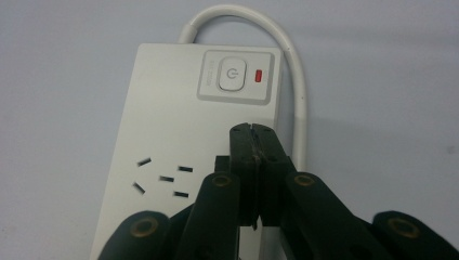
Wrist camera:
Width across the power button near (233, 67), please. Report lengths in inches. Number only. 0.5
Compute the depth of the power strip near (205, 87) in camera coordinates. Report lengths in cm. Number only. 12.4
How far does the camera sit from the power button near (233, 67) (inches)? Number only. 4.8
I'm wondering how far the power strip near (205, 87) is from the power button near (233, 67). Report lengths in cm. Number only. 1.8
